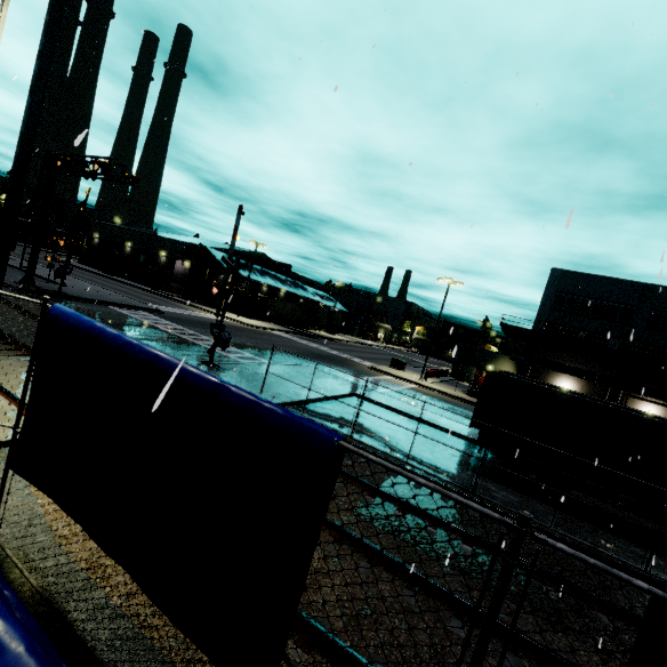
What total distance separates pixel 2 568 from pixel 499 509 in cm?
965

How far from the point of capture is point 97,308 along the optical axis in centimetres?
2517

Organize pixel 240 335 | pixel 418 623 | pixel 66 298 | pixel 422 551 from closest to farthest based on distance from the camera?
pixel 418 623 → pixel 422 551 → pixel 66 298 → pixel 240 335

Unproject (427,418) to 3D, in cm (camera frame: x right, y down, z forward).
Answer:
(487, 442, 1883)

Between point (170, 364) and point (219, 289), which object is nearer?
point (170, 364)

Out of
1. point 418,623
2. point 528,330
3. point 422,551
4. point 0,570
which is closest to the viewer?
point 0,570

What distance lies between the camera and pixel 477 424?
15.8m

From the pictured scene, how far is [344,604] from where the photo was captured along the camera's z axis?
5034 mm

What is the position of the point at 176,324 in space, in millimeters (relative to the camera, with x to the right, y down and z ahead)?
(-12036, -627, 28084)

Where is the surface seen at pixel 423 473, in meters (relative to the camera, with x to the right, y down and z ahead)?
(2.72, 4.26, 11.02)

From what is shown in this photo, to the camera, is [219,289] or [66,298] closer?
[219,289]

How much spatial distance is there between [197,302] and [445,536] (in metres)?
50.5

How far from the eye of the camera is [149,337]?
20577 mm

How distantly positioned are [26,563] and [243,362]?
599 inches

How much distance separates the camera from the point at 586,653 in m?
5.48

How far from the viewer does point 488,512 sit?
2.04 meters

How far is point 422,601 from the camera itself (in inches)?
217

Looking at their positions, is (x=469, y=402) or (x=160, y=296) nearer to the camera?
(x=469, y=402)

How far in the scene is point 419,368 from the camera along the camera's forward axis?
49.4m

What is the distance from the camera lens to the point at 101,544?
343 cm

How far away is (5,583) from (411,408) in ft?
60.0

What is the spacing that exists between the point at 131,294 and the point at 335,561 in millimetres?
42984

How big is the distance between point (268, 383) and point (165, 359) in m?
13.6
